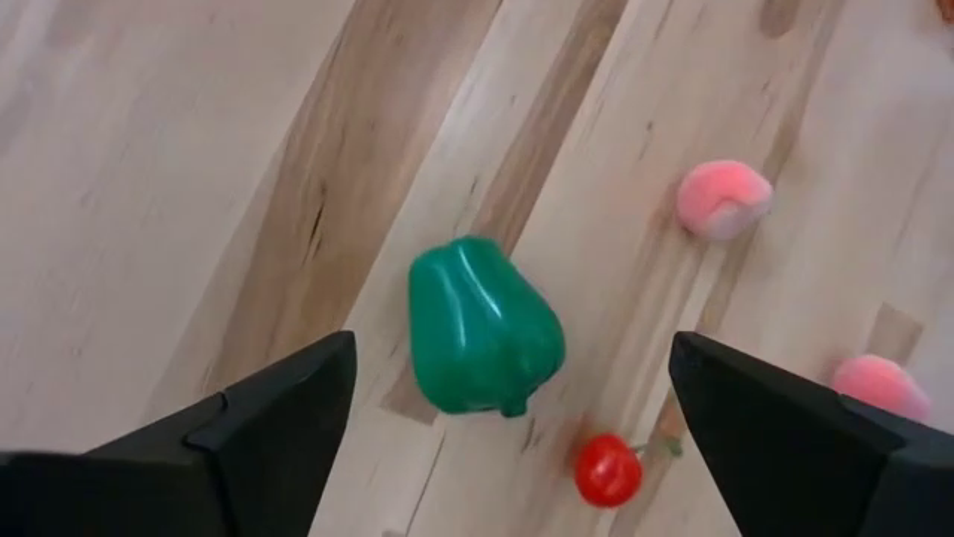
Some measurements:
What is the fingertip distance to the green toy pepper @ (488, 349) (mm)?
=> 33
